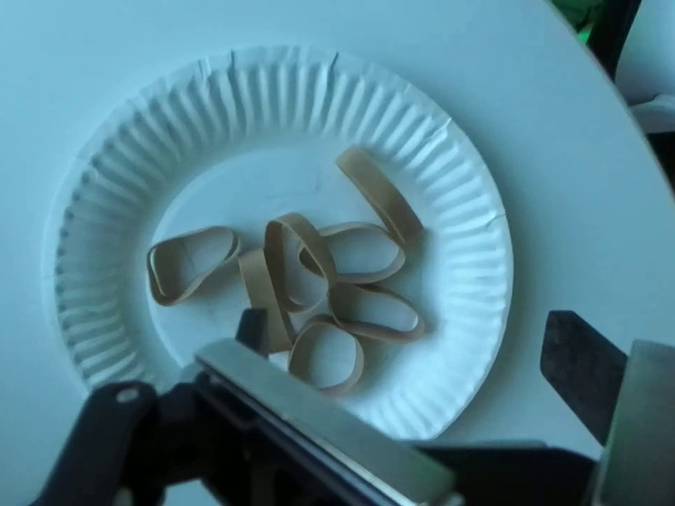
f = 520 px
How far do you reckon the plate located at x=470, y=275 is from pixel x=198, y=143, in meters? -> The distance is about 0.151m.
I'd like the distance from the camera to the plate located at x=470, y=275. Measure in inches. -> It's about 10.6in away.
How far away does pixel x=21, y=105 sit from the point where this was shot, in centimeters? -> Approximately 23.4cm.
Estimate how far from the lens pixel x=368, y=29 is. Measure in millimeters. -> About 242mm.
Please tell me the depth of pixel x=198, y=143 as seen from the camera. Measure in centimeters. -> About 24.4cm.
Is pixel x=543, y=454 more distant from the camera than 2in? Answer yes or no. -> yes
